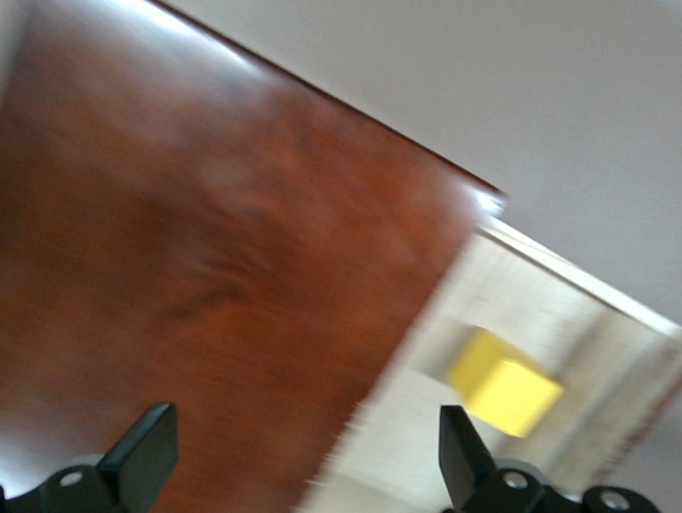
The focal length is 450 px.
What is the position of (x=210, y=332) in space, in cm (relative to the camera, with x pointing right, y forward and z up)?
(-7.4, 25.2, -4.3)

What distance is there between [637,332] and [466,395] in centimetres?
26.0

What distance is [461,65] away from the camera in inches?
16.08

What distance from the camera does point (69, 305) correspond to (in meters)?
0.251

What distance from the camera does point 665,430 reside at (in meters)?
0.501

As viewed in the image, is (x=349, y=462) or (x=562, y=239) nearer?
(x=349, y=462)

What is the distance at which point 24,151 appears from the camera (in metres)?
0.231

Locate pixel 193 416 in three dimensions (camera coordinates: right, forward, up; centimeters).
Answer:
(-8.8, 26.5, -9.6)

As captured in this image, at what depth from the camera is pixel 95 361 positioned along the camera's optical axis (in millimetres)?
258

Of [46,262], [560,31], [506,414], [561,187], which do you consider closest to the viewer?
[46,262]

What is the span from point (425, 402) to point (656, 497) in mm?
350

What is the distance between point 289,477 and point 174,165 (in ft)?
0.646

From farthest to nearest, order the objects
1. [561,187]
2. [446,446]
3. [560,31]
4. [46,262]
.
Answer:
[561,187] → [560,31] → [46,262] → [446,446]

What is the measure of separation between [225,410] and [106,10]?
0.221 m

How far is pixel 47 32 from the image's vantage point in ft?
0.711

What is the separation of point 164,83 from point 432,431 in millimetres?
353

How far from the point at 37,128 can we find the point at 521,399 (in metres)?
0.343

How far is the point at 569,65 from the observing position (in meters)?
0.406

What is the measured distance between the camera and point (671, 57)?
40.3cm

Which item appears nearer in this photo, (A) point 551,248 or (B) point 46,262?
(B) point 46,262

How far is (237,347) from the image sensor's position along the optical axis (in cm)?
25.4

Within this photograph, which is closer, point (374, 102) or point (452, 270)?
point (452, 270)

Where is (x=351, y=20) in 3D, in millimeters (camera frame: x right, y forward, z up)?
(9, 402, 212)
